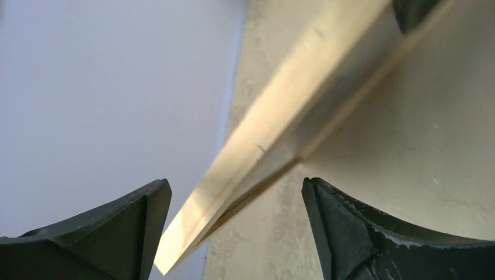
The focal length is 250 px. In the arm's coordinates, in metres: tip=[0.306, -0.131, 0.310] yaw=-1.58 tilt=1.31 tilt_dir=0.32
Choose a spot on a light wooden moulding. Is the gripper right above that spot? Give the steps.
Light wooden moulding: pixel (288, 125)
Going straight down, the gripper lands at: (238, 184)
Gap right in the image ≈ 0.046 m
Gap up in the image ≈ 0.021 m
Image right, in the arm's axes = (cos(yaw), sin(yaw)) = (cos(-1.58), sin(-1.58)) = (-0.009, -1.000)
Image up, in the arm's axes = (-sin(yaw), cos(yaw)) = (1.000, -0.009)
Move = gap right × image right + gap up × image up = 0.046 × (-0.009, -1.000) + 0.021 × (1.000, -0.009) = (0.021, -0.046) m
New position = tip + move = (0.306, -0.131) + (0.021, -0.046) = (0.327, -0.177) m
Distance to move = √(0.021² + (-0.046)²) = 0.051 m
Lined up (within 0.02 m)? 0.051 ≥ 0.02, so no
